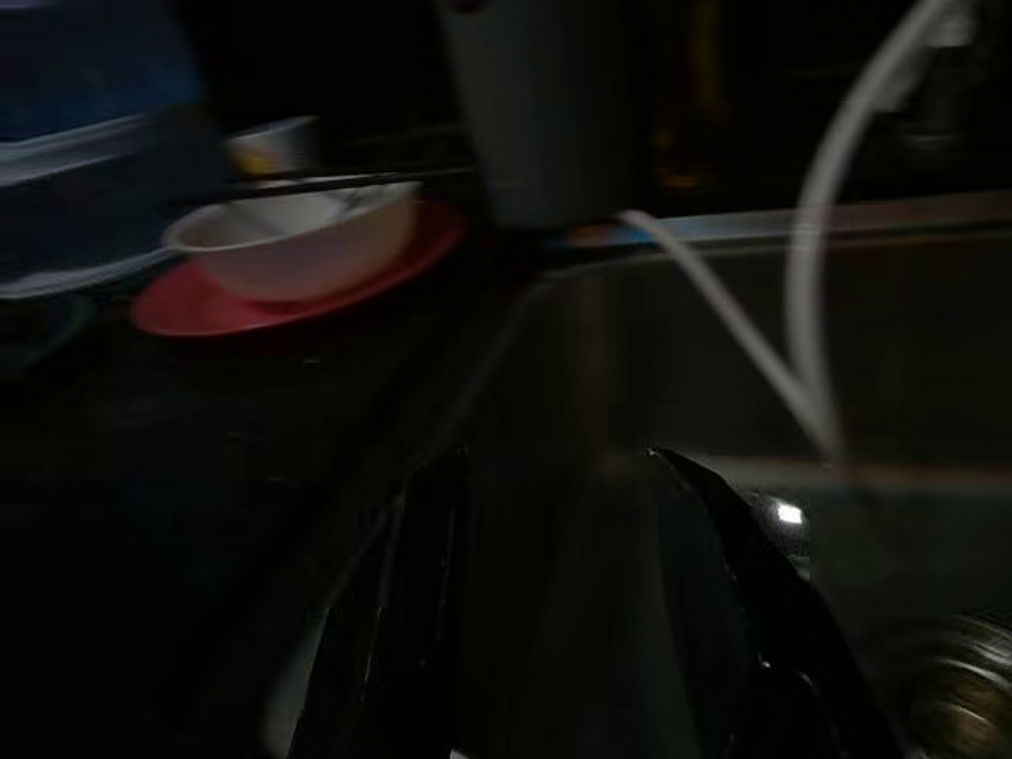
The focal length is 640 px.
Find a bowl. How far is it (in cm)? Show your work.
Position in the image: (310, 245)
Opposite edges: (195, 258), (410, 235)
Span in pixels = √((410 − 195)² + (258 − 235)²) = 216 px
Physical span ≈ 12.3 cm
Depth = focal length × physical span / span in pixels = 640 × 12.3 / 216 = 36.4 cm
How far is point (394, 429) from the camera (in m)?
0.284
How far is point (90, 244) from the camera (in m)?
0.512
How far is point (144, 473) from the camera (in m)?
0.265
